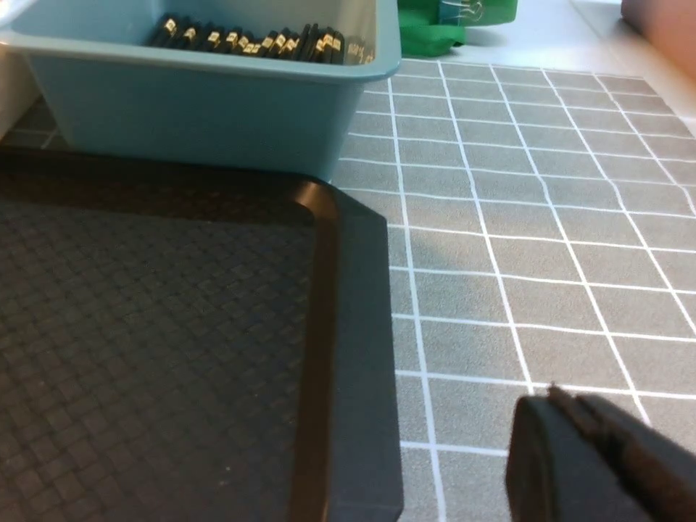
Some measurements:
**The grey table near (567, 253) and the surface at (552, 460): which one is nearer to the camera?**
Looks like the surface at (552, 460).

